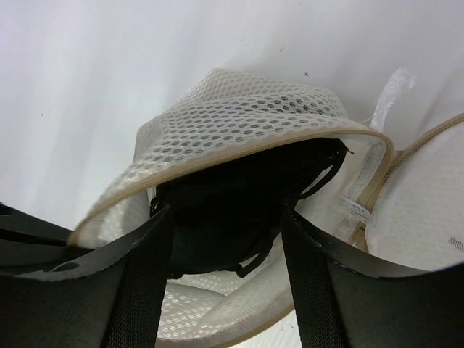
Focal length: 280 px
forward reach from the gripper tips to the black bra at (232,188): 14mm.
